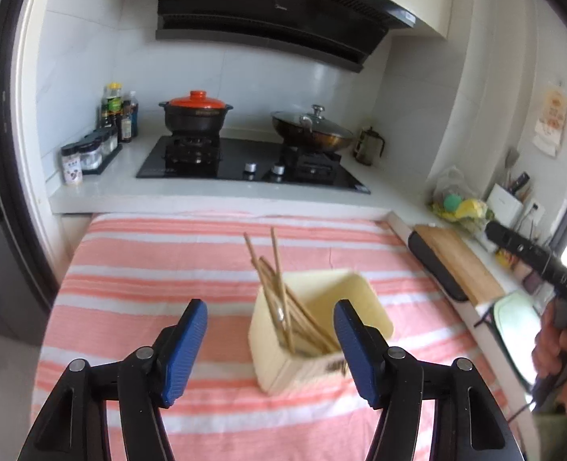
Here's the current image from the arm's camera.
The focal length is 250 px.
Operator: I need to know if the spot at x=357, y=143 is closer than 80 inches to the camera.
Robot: yes
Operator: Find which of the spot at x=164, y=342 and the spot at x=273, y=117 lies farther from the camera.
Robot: the spot at x=273, y=117
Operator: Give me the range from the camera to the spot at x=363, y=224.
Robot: about 29.1 inches
